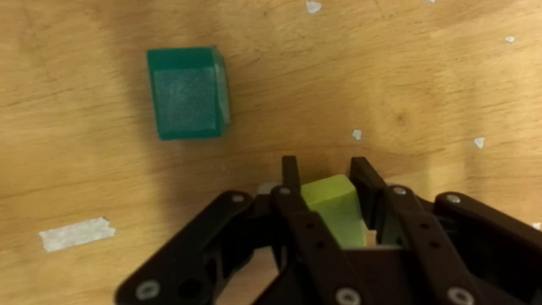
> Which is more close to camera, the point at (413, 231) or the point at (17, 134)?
point at (413, 231)
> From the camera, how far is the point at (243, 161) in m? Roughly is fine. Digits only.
0.17
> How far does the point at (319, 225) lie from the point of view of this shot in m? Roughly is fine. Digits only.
0.10
